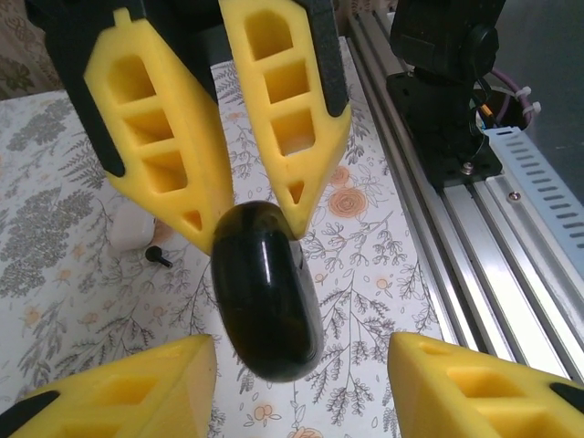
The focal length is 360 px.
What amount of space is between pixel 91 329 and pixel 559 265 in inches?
16.18

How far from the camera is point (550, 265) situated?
293 mm

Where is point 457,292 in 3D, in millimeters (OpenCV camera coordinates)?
(136, 61, 296)

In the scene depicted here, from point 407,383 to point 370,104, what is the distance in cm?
43.3

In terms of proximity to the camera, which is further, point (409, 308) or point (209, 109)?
point (409, 308)

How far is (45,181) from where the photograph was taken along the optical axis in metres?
0.465

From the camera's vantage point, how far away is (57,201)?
437mm

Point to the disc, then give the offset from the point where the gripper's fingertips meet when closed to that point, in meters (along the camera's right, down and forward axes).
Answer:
[265,292], offset (-0.009, -0.017, -0.011)

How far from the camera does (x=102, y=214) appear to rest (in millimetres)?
411

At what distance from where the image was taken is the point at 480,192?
348 millimetres

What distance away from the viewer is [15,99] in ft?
2.030

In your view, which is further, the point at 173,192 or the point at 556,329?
the point at 556,329

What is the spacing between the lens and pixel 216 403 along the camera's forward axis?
268 mm

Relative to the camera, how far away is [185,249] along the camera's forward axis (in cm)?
36.1

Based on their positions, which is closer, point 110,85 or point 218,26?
point 110,85

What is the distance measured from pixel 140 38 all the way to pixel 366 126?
0.377 metres

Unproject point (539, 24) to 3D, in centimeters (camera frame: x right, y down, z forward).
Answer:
(35.9, -28.7, 51.6)

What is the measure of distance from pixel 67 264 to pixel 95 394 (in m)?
0.370
